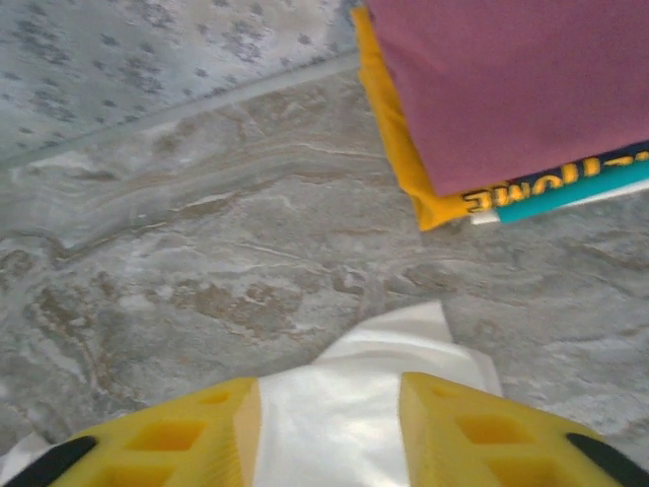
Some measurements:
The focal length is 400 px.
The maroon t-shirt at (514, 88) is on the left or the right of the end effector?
That's right.
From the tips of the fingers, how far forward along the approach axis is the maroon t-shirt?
0.210 meters more.
